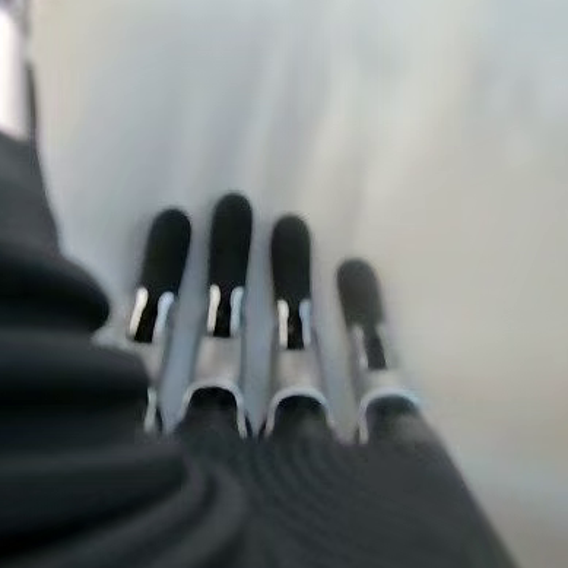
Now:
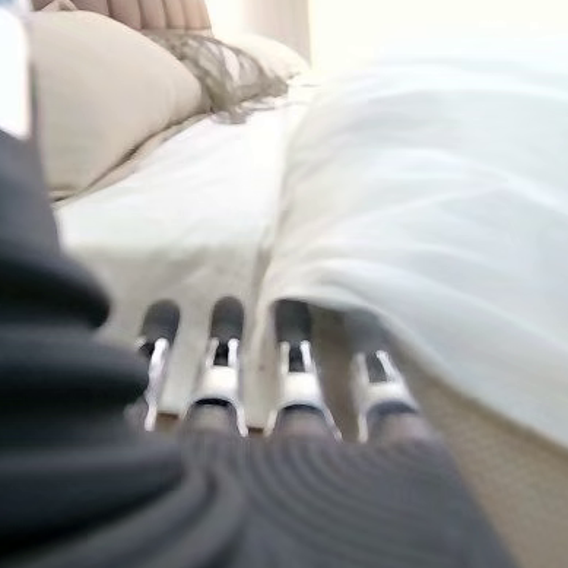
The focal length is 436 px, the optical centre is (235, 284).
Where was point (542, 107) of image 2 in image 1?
out of view
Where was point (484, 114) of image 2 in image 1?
out of view
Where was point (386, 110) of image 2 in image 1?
out of view
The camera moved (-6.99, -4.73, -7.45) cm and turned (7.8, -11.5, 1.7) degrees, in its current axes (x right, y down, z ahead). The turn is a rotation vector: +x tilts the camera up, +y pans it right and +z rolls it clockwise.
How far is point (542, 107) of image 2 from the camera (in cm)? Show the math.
Same point in image 1: out of view, so can't triangulate
Estimated depth: about 26.5 cm
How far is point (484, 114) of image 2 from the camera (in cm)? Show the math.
Same point in image 1: out of view, so can't triangulate
Estimated depth: about 26.6 cm
